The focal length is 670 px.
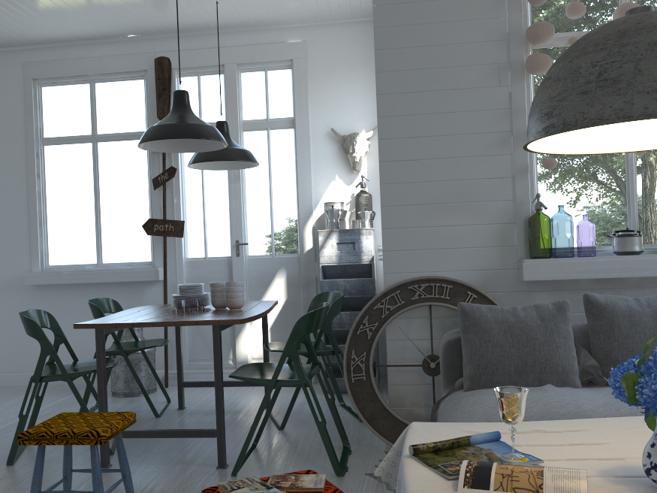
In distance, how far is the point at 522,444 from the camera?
2.07 m

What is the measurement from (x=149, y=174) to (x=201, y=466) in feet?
12.3

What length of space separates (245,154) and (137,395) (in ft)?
8.34

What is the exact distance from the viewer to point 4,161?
282 inches

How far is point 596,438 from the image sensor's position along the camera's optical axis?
210cm

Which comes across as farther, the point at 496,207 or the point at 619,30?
the point at 496,207

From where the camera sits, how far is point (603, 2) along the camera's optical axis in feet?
14.3

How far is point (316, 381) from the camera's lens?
678cm

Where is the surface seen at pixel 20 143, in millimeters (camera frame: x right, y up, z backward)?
(-3341, 1113, -7144)

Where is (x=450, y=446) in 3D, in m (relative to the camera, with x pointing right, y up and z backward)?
(0.36, -0.59, -1.98)

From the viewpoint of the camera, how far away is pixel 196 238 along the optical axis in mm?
7017

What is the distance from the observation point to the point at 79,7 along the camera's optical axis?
6124 mm

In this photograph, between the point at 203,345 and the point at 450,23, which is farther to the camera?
the point at 203,345

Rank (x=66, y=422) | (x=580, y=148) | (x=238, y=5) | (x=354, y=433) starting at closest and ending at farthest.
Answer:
(x=580, y=148) < (x=66, y=422) < (x=354, y=433) < (x=238, y=5)

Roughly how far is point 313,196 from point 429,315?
2.75 meters

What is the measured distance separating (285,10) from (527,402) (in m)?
4.62

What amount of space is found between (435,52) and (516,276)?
155 cm

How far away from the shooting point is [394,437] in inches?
165

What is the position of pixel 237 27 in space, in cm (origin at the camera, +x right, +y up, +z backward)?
(-94, 227, -689)

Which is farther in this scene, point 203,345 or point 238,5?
point 203,345

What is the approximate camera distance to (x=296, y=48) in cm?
684

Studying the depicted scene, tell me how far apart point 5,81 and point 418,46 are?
16.3 ft

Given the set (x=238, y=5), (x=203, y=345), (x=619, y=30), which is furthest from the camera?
(x=203, y=345)
